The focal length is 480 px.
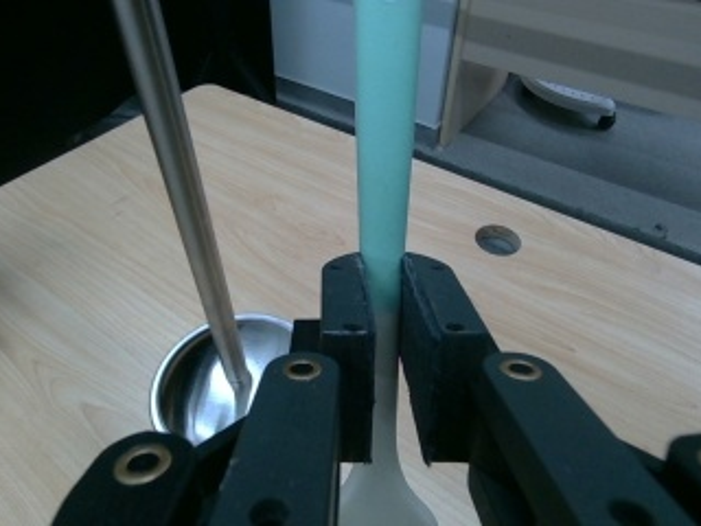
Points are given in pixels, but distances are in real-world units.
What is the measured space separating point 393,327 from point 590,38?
1.523 m

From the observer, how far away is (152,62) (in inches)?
7.84

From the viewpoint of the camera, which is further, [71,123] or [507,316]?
[71,123]

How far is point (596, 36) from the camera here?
131.5cm

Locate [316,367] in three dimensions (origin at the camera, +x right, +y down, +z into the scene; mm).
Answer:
(-5, 15, 70)

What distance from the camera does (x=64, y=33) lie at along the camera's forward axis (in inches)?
56.13

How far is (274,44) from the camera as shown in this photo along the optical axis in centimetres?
188.4

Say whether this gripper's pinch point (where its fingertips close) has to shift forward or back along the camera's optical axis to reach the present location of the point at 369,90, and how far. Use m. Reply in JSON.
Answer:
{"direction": "back", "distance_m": 0.031}

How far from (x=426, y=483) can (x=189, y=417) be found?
0.622 ft

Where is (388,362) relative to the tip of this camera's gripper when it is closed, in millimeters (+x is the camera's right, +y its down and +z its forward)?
(3, 18, 3)

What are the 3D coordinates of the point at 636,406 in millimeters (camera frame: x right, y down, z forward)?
(233, 117, 392)

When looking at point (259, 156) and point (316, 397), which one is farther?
point (259, 156)

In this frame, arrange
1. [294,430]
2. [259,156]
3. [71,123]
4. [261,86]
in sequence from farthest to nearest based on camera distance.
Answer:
1. [261,86]
2. [71,123]
3. [259,156]
4. [294,430]

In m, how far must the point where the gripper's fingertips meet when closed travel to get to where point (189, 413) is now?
0.321

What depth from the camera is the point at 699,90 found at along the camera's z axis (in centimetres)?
126.0

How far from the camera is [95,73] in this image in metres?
1.563

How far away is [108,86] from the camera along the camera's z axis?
1.627 m

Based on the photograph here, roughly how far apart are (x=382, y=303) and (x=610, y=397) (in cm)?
37.3

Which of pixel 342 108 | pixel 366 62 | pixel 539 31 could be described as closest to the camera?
pixel 366 62

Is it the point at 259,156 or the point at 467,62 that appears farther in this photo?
the point at 467,62

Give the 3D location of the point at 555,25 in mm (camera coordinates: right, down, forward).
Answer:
(580, -674, 1353)

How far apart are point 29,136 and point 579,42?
5.446ft

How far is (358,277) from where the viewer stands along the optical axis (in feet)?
0.306

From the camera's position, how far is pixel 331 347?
0.246ft

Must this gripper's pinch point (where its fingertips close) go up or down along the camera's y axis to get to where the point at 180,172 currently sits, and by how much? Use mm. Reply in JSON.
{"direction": "up", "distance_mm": 52}

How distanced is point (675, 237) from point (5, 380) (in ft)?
5.428

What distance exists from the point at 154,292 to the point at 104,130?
1495 millimetres
